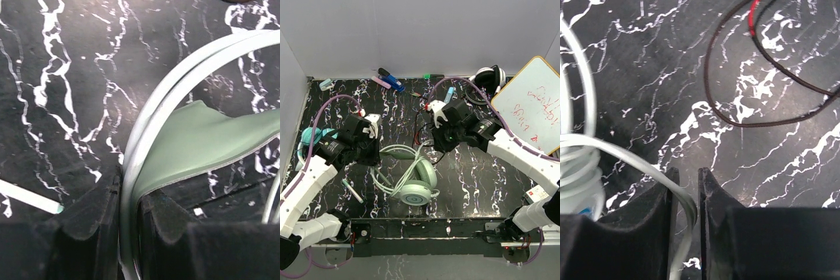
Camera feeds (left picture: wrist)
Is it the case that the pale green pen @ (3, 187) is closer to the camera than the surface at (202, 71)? No
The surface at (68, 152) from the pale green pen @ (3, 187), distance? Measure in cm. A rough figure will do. Approximately 8 cm
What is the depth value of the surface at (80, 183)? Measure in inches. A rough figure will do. Approximately 13 in
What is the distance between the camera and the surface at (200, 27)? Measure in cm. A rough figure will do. Approximately 30 cm
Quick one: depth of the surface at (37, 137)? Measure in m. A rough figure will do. Approximately 0.30 m
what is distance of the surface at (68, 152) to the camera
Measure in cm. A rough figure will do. Approximately 31 cm
